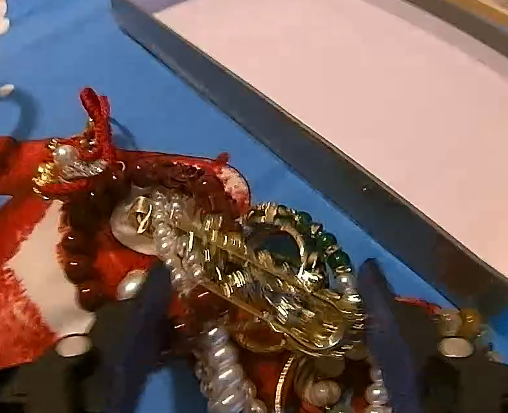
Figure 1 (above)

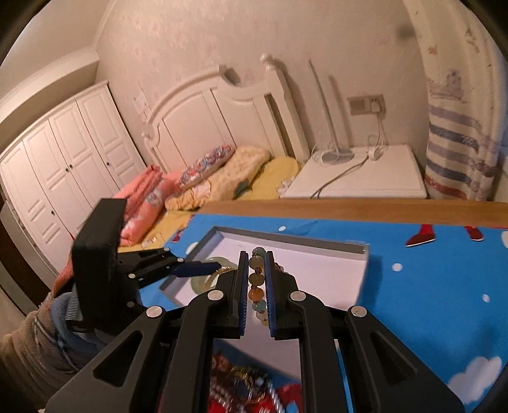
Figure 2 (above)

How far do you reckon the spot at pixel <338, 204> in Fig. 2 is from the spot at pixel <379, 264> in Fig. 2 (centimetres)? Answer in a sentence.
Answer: The distance from the spot at pixel <338, 204> in Fig. 2 to the spot at pixel <379, 264> in Fig. 2 is 15.8 centimeters.
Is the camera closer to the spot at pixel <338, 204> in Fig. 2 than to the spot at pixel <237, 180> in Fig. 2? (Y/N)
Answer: Y
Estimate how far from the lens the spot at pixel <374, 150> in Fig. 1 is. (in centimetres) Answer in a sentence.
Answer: The camera sees the spot at pixel <374, 150> in Fig. 1 at a depth of 18.2 centimeters.
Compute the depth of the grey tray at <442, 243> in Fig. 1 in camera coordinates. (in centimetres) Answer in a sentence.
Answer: The grey tray at <442, 243> in Fig. 1 has a depth from the camera of 12.2 centimeters.
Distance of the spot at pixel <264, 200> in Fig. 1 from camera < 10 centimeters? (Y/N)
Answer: N
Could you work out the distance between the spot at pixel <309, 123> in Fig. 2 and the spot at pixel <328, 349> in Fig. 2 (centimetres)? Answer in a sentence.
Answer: The spot at pixel <309, 123> in Fig. 2 and the spot at pixel <328, 349> in Fig. 2 are 102.5 centimeters apart.
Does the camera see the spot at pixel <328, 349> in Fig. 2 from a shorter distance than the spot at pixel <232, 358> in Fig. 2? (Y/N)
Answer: Y
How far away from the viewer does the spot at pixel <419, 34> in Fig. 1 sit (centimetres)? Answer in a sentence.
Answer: From where the picture was taken, the spot at pixel <419, 34> in Fig. 1 is about 24.5 centimeters away.
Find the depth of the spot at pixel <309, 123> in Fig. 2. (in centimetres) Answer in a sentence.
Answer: The camera's distance to the spot at pixel <309, 123> in Fig. 2 comes out to 91.0 centimeters.
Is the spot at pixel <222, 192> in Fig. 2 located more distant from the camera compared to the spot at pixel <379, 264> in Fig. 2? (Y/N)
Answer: Y
